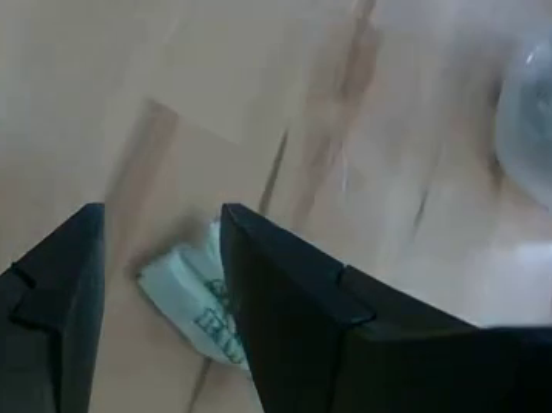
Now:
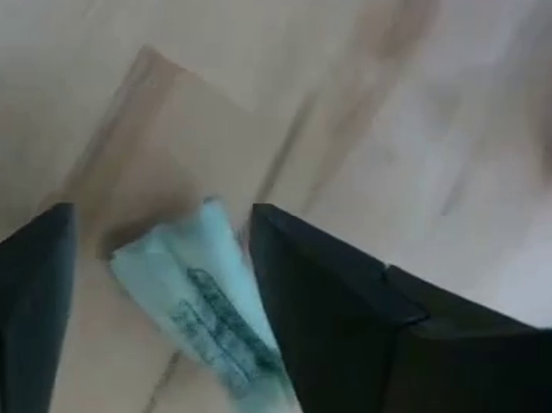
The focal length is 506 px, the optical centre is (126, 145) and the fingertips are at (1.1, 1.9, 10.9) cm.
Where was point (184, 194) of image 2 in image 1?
[195, 219]
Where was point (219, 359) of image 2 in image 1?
[245, 359]
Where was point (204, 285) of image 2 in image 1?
[220, 295]
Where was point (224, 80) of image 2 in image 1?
[215, 123]
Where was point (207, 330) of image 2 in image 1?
[231, 334]
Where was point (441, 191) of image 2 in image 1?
[407, 208]
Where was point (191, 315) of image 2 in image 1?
[215, 321]
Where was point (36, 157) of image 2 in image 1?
[67, 194]
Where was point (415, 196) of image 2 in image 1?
[386, 213]
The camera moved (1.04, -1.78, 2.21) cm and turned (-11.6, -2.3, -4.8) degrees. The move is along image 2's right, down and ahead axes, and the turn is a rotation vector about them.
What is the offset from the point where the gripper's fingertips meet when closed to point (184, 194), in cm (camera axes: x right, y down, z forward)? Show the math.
Match in image 1: (195, 219)
Lens distortion: small
With the camera's turn undone = (195, 219) rotated by (11.6, 2.3, 4.8) degrees = (213, 123)
Parallax in y = 123 - 194 = -71 px
Pixels from centre = 123 - 145 = -22 px
Depth = (focal length · move down - pixels from centre · move ahead) / parallax = (506 · (-1.78) - (-22) · 2.21) / (-71) = (-900.68 - (-48.62)) / (-71) = -852.06 / (-71) = 12.0 cm
Right of the camera = (x - centre x) · depth / focal length = (184 - 126) · 12.0 / 506 = 1.4 cm
Down from the camera = (y - centre y) · depth / focal length = (194 - 145) · 12.0 / 506 = 1.2 cm
Offset = (right, down, depth) - fingertips = (1.4, 1.2, 12.0) - (1.1, 1.9, 10.9) = (0.3, -0.7, 1.1) cm
Would closing now pinch that exact spot? maybe
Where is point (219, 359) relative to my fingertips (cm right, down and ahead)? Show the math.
Match in image 1: (245, 359)
Lens distortion: small
With the camera's turn undone = (245, 359) rotated by (11.6, 2.3, 4.8) degrees = (245, 257)
Parallax in y = 257 - 359 = -102 px
Pixels from centre = 257 - 145 = 112 px
Depth = (focal length · move down - pixels from centre · move ahead) / parallax = (506 · (-1.78) - 112 · 2.21) / (-102) = (-900.68 - 247.52) / (-102) = -1148.2 / (-102) = 11.3 cm
Right of the camera = (x - centre x) · depth / focal length = (219 - 126) · 11.3 / 506 = 2.1 cm
Down from the camera = (y - centre y) · depth / focal length = (359 - 145) · 11.3 / 506 = 4.8 cm
Offset = (right, down, depth) - fingertips = (2.1, 4.8, 11.3) - (1.1, 1.9, 10.9) = (1.0, 2.9, 0.4) cm
Would closing now pinch that exact spot? no
